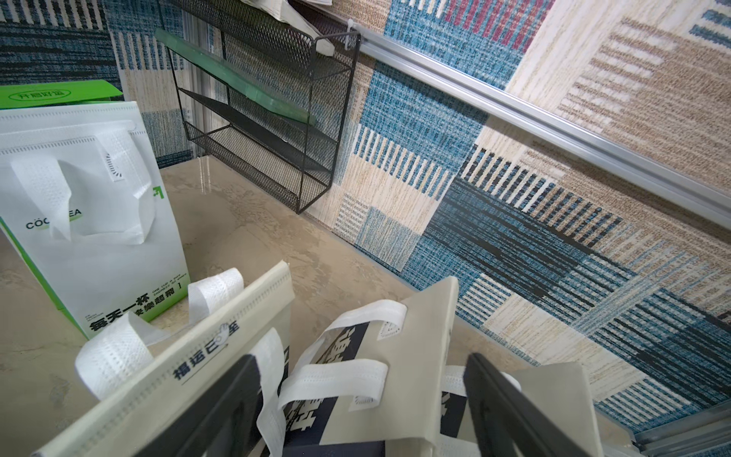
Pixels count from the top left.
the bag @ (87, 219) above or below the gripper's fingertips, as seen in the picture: Above.
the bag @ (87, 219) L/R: Left.
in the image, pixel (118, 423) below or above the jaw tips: Below.
